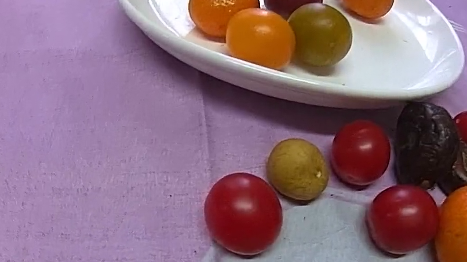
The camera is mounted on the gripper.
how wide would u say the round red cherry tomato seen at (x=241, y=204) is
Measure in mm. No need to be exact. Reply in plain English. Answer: That'd be about 30 millimetres.
